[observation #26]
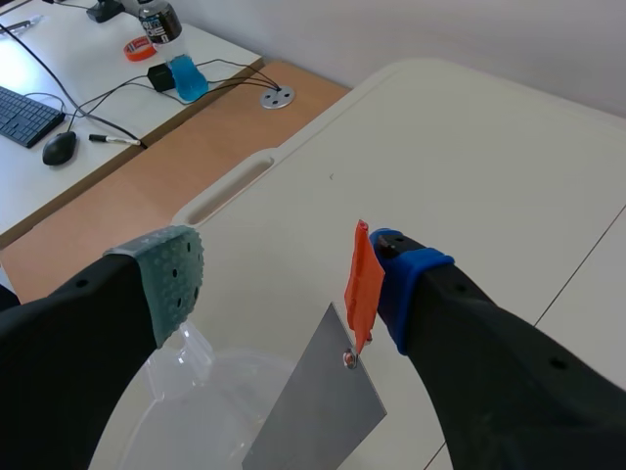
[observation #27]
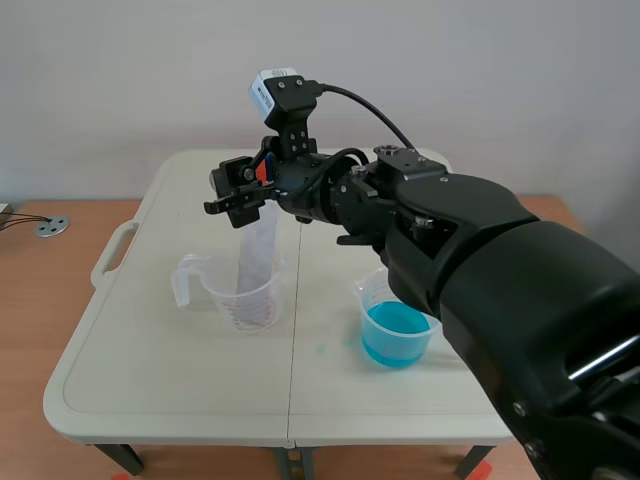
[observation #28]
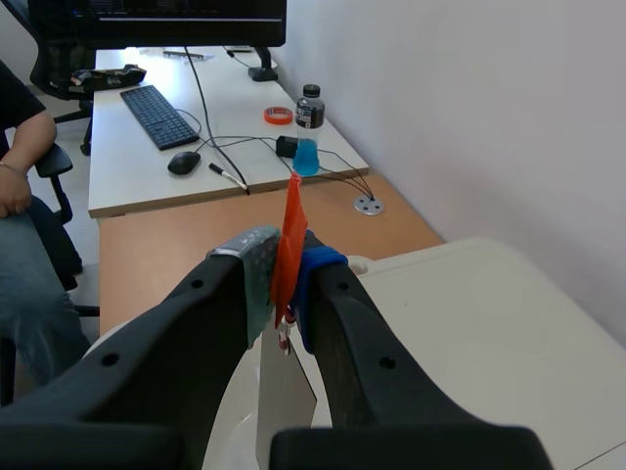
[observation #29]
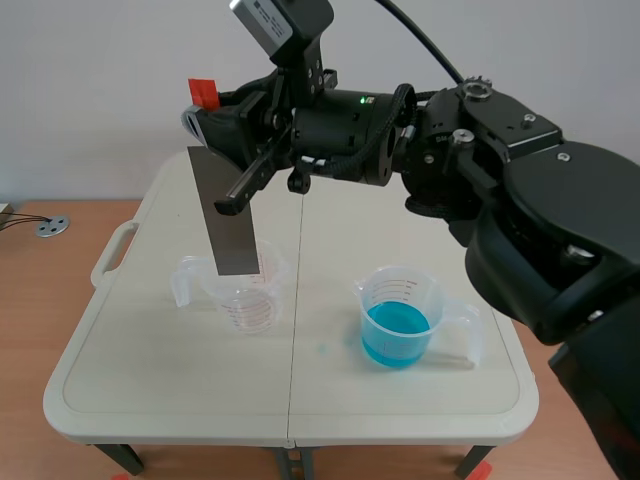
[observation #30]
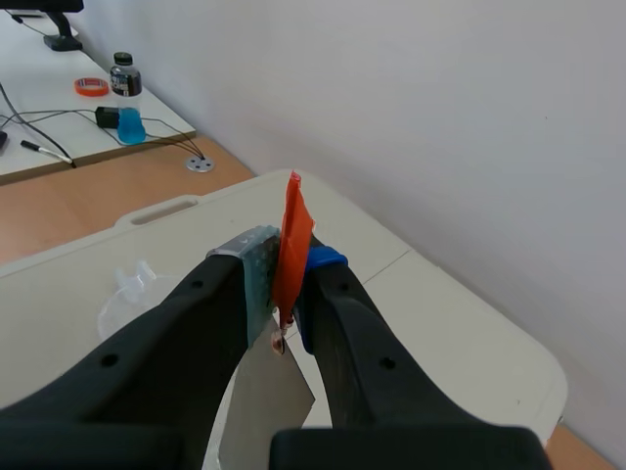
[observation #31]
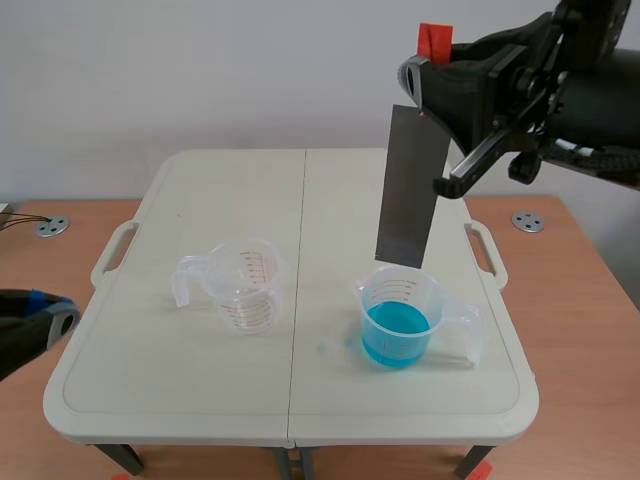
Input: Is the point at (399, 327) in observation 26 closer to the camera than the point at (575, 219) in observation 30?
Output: Yes.
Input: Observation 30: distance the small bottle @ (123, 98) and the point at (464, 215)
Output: Around 86.0 cm.
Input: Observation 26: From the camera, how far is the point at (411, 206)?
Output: Around 32.6 cm.
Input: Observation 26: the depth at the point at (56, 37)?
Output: Around 120.6 cm.
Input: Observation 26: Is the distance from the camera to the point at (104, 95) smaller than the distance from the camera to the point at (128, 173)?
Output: No.
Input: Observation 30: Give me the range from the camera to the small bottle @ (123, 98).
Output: Around 96.0 cm.
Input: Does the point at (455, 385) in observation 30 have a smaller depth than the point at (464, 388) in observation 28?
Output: No.
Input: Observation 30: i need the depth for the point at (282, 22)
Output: Around 80.0 cm.
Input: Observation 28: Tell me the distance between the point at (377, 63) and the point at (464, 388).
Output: Around 84.4 cm.
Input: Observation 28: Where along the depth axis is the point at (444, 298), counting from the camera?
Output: Around 46.1 cm.
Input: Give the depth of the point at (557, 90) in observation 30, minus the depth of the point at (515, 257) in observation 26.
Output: 24.0 cm.
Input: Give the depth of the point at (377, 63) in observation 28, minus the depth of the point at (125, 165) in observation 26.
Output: 20.1 cm.
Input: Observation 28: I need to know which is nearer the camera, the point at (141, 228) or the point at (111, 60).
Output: The point at (141, 228).
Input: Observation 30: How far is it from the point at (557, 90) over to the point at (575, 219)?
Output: Around 19.1 cm.
